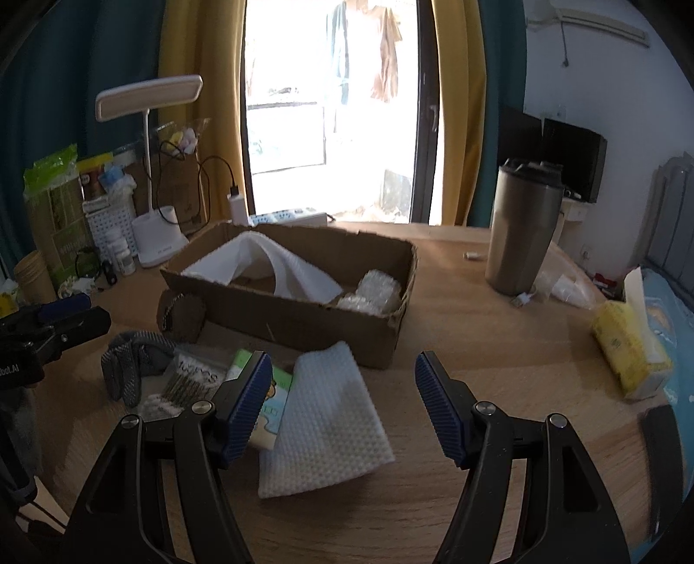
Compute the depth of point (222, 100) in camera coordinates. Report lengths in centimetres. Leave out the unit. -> 44.9
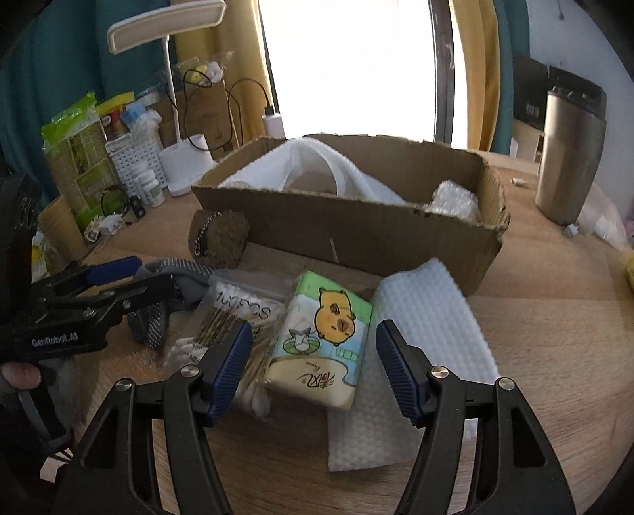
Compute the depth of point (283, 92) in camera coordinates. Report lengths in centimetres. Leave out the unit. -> 101.1
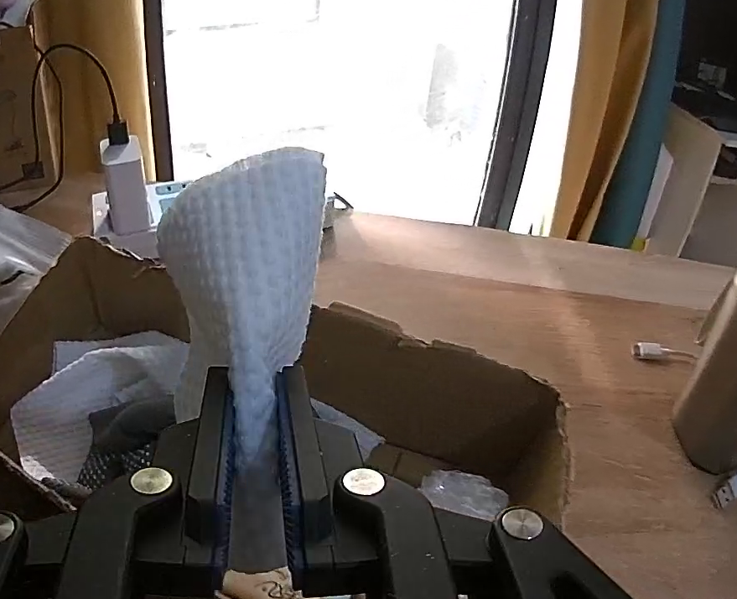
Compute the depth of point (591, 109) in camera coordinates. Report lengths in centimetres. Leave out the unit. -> 78.9
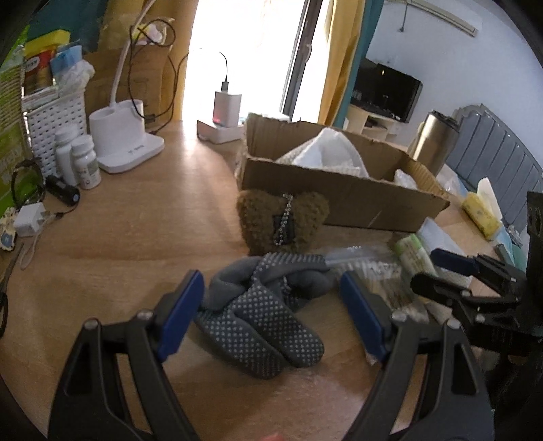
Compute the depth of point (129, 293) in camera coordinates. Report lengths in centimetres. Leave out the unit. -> 12.0
